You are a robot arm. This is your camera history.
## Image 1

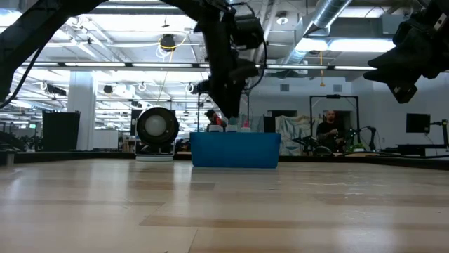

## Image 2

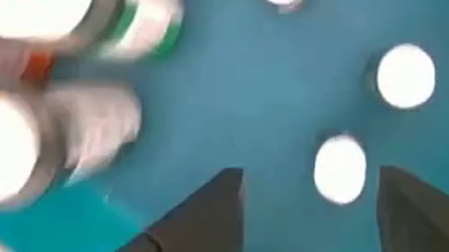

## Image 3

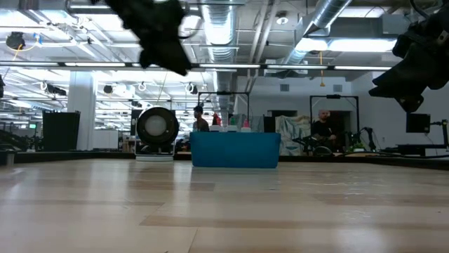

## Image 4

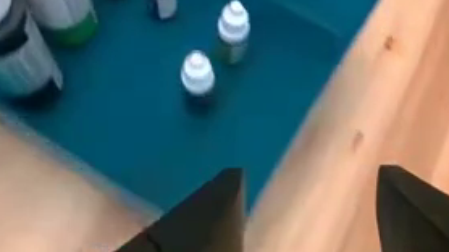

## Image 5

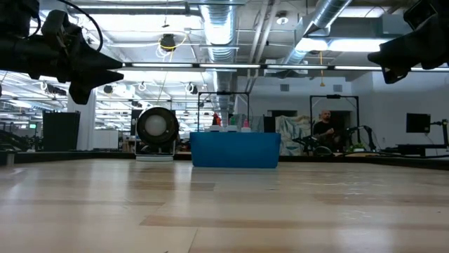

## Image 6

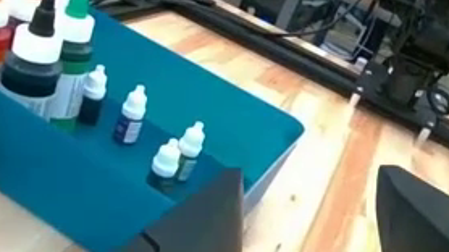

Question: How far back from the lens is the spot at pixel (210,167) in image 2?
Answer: 214 mm from the camera.

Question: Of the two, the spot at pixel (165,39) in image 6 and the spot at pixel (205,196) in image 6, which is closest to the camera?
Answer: the spot at pixel (205,196) in image 6

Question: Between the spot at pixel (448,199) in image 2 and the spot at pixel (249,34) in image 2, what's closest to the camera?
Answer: Closer: the spot at pixel (448,199) in image 2

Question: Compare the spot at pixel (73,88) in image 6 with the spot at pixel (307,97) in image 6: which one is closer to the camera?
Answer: The closer one is the spot at pixel (73,88) in image 6.

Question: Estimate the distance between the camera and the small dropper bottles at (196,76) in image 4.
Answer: I'd say 289 mm.

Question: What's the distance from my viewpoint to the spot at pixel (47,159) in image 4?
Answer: 305 mm from the camera.

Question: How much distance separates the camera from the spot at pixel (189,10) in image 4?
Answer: Roughly 350 mm.

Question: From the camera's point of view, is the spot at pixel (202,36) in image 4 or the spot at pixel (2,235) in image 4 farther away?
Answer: The more distant is the spot at pixel (202,36) in image 4.

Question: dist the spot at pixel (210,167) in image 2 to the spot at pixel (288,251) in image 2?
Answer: ~46 mm

